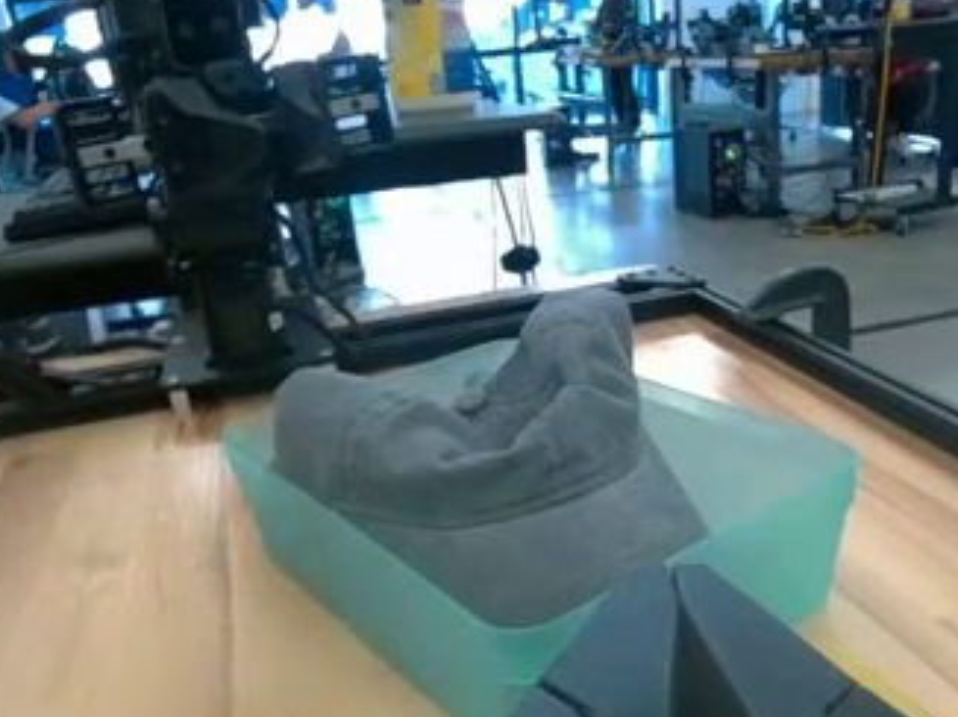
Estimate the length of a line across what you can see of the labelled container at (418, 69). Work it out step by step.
True span ≈ 9.3 cm
Edge pixels: (388, 20), (461, 11)
Span in pixels = √((461 - 388)² + (20 - 11)²) = 74 px
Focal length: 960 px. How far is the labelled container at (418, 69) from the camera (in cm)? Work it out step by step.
Depth = focal length · true span / span in pixels = 960 · 9.3 / 74 = 120.6 cm
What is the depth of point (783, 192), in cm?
499.3
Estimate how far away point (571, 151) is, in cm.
549.5
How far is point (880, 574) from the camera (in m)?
0.435
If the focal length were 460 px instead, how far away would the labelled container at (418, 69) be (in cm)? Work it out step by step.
Depth = focal length · true span / span in pixels = 460 · 9.3 / 74 = 57.8 cm
